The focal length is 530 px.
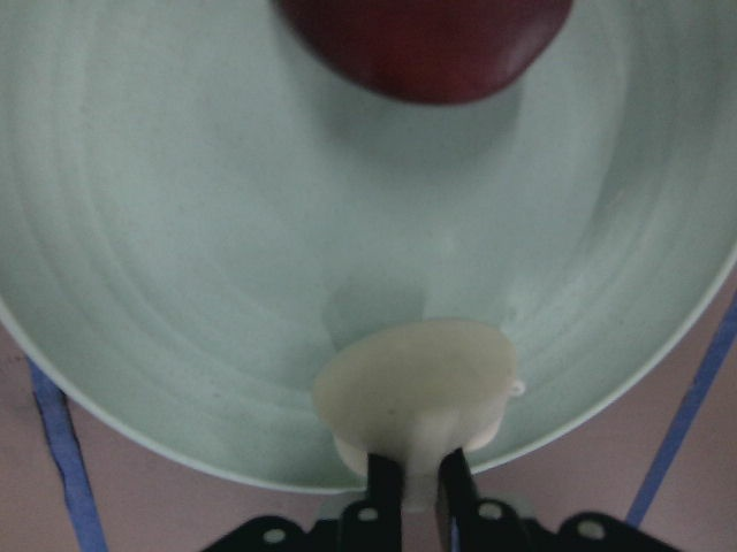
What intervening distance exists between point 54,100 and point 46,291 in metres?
0.047

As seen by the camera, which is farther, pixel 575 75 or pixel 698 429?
pixel 698 429

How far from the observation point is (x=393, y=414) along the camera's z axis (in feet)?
0.483

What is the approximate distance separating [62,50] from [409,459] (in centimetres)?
12.8

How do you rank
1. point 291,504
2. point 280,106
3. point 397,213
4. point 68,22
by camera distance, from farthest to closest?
point 291,504 > point 397,213 > point 280,106 > point 68,22

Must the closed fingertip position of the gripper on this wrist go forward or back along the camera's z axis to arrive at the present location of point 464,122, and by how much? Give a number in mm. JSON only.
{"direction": "back", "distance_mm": 18}

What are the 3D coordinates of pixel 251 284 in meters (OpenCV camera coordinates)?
(-0.036, 0.003, 0.157)

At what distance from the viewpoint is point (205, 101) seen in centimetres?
12.9

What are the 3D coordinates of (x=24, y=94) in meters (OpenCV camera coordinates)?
(-0.074, -0.038, 0.113)

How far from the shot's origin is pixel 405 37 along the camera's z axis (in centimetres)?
9.3

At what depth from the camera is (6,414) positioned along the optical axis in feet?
0.563

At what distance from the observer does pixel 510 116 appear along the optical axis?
0.143m

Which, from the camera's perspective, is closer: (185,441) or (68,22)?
(68,22)

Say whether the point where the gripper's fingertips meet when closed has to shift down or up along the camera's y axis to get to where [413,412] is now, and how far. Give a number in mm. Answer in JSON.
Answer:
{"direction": "up", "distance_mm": 21}

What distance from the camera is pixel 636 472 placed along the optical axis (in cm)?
23.6

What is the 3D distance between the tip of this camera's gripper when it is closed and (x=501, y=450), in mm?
35

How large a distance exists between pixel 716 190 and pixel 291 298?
0.407 feet

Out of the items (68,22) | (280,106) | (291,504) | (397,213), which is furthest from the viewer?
(291,504)

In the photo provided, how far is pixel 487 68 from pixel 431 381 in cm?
8.6

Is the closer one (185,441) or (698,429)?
(185,441)

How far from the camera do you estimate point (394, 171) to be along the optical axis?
0.480 feet

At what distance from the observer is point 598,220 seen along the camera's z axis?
0.532 feet

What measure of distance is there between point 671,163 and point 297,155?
10.4 cm

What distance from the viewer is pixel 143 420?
15.2cm

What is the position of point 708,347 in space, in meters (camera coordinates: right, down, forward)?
(0.128, 0.028, 0.203)

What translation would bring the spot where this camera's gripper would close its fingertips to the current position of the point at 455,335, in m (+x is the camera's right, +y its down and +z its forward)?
(0.013, -0.040, 0.002)

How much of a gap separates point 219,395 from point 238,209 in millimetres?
60
